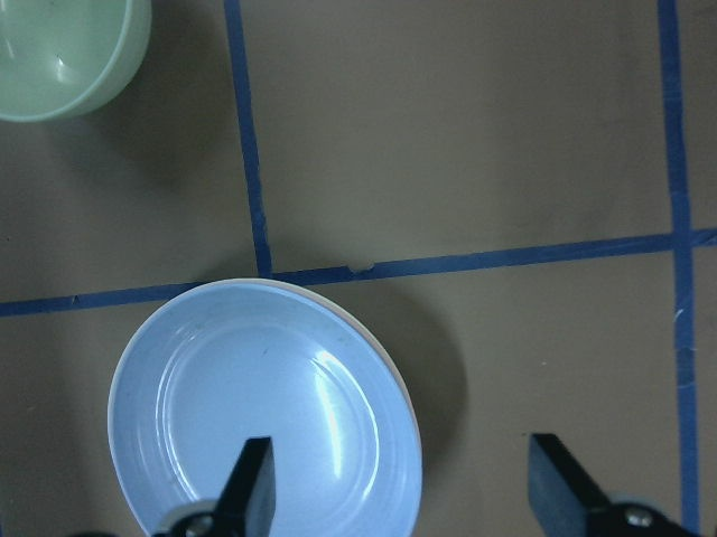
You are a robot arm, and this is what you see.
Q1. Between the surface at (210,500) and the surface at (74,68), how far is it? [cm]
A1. Straight line: 28.8 cm.

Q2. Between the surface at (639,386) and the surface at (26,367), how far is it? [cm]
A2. Straight line: 40.8 cm.

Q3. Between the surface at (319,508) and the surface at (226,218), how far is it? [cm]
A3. Straight line: 19.6 cm.

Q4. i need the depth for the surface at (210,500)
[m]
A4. I'd say 0.331 m.

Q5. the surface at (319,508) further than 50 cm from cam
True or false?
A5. false

